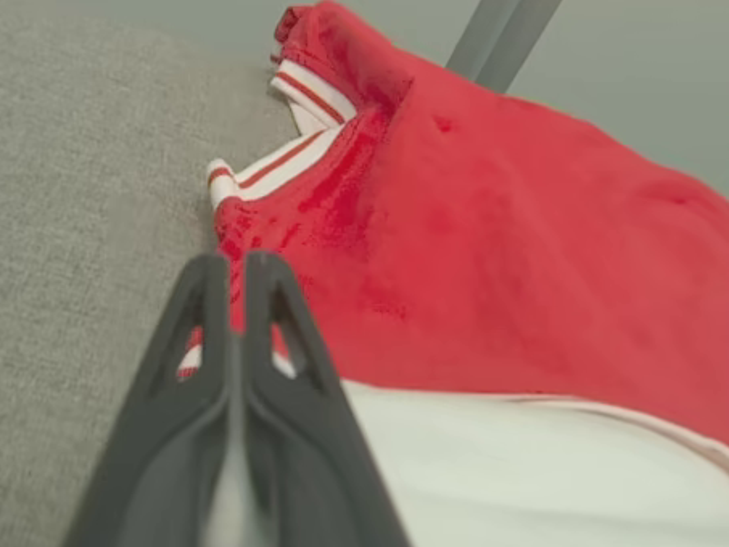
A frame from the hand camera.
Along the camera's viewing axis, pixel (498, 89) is 72.4 centimeters out.
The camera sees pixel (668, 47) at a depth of 71.6 centimeters.
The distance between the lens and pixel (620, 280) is 27.5 centimeters.
